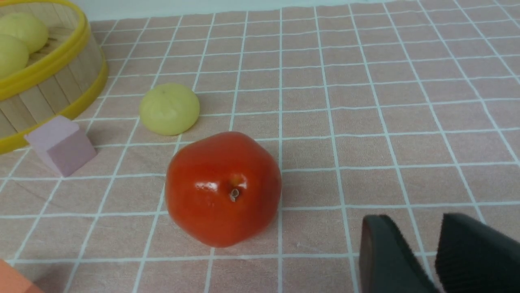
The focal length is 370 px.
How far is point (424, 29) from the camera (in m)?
0.463
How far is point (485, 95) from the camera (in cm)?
36.6
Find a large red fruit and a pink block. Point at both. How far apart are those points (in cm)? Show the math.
Large red fruit: pixel (222, 191), depth ≈ 21.7 cm
Pink block: pixel (58, 141), depth ≈ 30.8 cm
Difference across the image ≈ 15.1 cm
Depth difference = 30.8 - 21.7 = 9.1 cm
Distance = sqrt(difference across the image^2 + depth difference^2) = sqrt(15.1^2 + 9.1^2) = 17.6 cm
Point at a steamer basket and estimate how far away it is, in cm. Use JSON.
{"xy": [55, 88], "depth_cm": 36.0}
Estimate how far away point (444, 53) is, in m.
0.423
